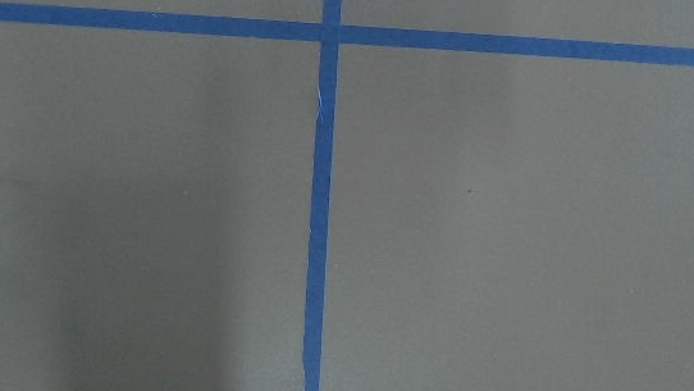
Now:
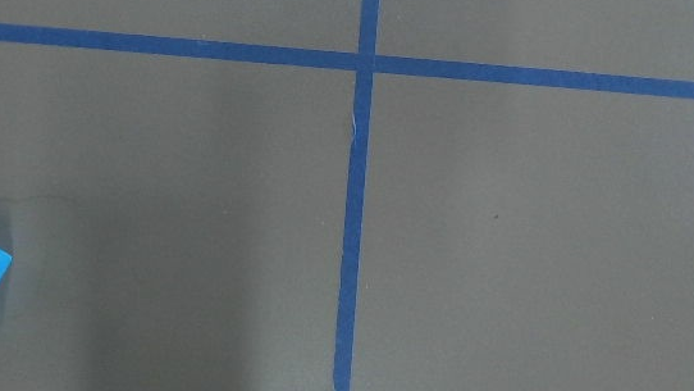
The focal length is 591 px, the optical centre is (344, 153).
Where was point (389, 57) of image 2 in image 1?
[356, 26]
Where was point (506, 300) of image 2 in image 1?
[480, 277]
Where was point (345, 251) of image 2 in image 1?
[312, 231]
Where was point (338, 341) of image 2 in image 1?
[307, 323]
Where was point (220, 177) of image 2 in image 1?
[180, 156]
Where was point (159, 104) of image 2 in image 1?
[113, 80]
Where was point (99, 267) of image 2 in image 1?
[55, 252]
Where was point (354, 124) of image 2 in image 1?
[319, 99]
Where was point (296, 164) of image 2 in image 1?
[259, 141]
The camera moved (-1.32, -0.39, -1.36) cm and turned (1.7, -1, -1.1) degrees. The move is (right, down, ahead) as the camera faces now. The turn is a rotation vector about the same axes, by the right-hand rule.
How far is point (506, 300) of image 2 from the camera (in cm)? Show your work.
In image 1: (480, 277)
Lens distortion: small
Without the rotation = (480, 277) rotated by (-1.7, 1, 1.1) degrees = (489, 299)
Shift in x = 489 − 506 = -17 px
Pixels from centre = 489 − 344 = 145 px
Depth = (focal length × move right − pixels from centre × move ahead) ÷ shift = (591 × (-1.32) − 145 × (-1.36)) ÷ (-17) = (-780.12 − (-197.2)) ÷ (-17) = -582.92 ÷ (-17) = 34.3 cm
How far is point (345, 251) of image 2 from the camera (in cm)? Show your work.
In image 1: (312, 231)
Lens distortion: small
Without the rotation = (312, 231) rotated by (-1.7, 1, 1.1) degrees = (321, 248)
Shift in x = 321 − 345 = -24 px
Pixels from centre = 321 − 344 = -23 px
Depth = (focal length × move right − pixels from centre × move ahead) ÷ shift = (591 × (-1.32) − (-23) × (-1.36)) ÷ (-24) = (-780.12 − 31.28) ÷ (-24) = -811.4 ÷ (-24) = 33.8 cm
